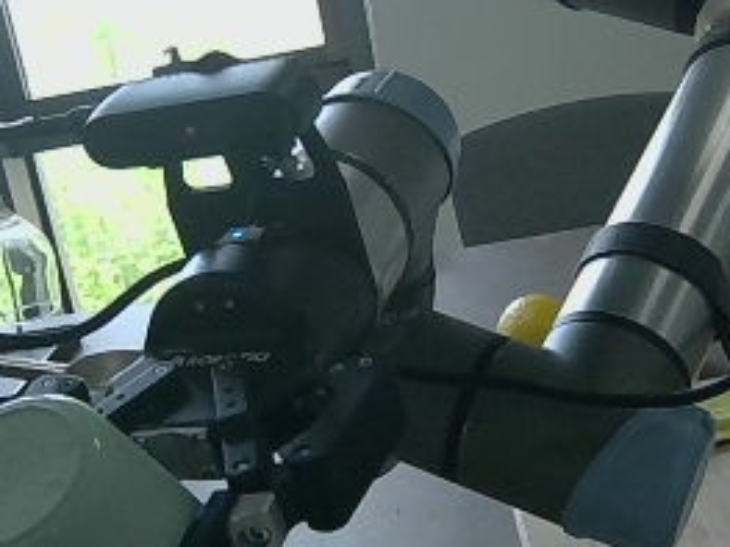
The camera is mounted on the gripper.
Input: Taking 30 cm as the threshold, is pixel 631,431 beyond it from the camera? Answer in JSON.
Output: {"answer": true}
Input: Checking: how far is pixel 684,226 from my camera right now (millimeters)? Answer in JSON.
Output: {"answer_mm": 609}
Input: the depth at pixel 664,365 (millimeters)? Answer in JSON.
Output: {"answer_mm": 571}
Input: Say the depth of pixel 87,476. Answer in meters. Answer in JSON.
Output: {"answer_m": 0.34}
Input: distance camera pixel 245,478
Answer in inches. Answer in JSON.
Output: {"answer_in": 15}
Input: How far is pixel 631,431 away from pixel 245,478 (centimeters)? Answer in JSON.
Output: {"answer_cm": 22}
